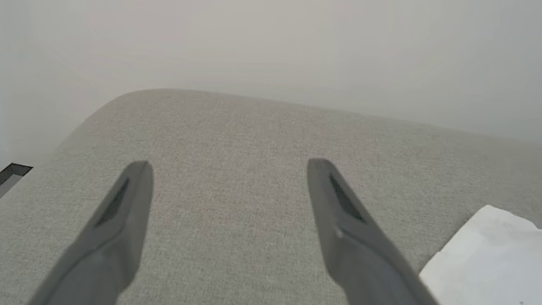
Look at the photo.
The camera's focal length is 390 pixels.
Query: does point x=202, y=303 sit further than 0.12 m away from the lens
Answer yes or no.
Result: Yes
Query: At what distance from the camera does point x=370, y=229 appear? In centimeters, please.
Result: Approx. 8.2 cm
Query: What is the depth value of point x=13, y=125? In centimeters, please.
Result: Approx. 72.9 cm
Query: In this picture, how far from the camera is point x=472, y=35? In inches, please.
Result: Approx. 20.9 in
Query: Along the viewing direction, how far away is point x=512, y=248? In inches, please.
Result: Approx. 11.8 in
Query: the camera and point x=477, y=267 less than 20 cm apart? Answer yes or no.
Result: No
